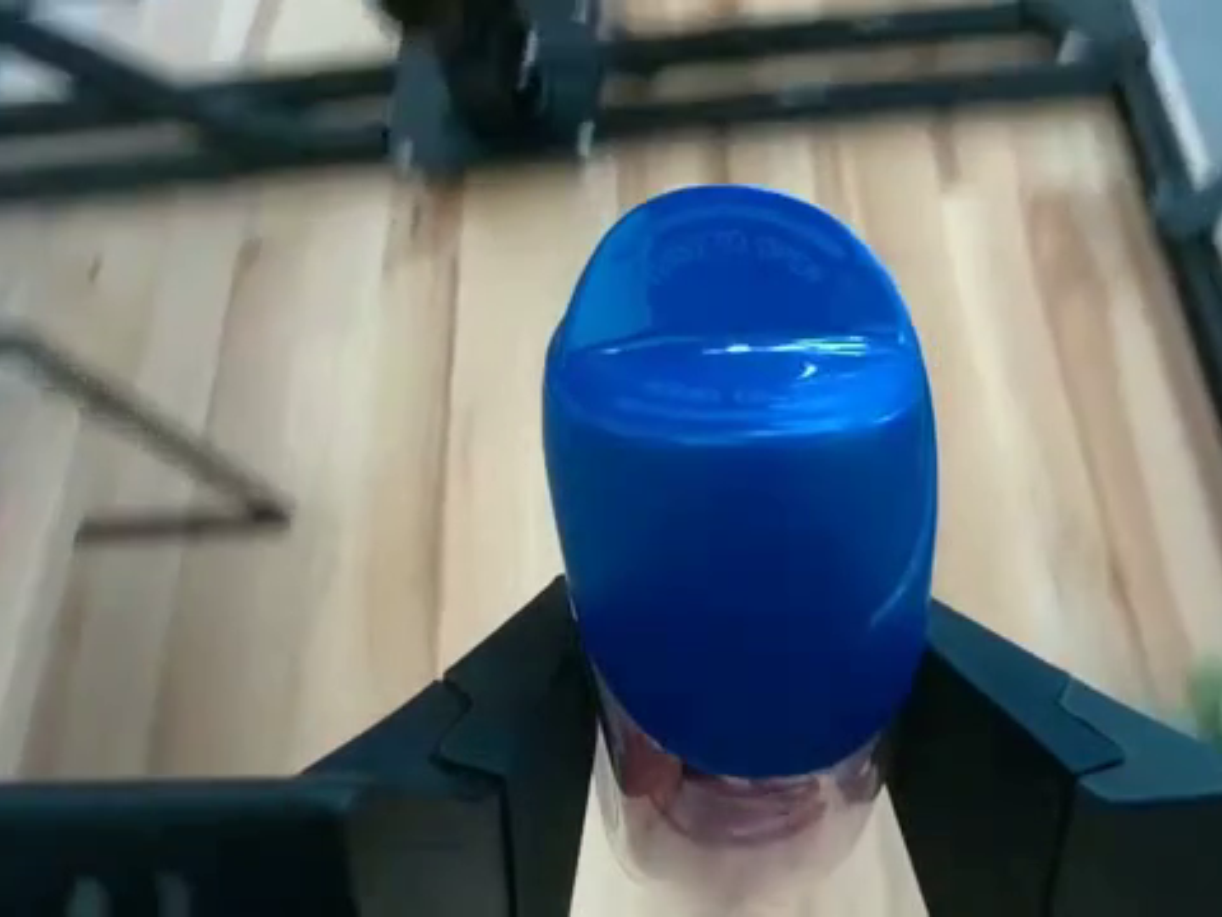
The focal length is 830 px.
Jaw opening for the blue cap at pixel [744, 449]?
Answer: It measures about 3.5 cm.
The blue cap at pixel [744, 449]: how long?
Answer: Roughly 6.0 cm at its longest.
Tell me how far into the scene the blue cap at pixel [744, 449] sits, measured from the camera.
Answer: 6.7 cm.
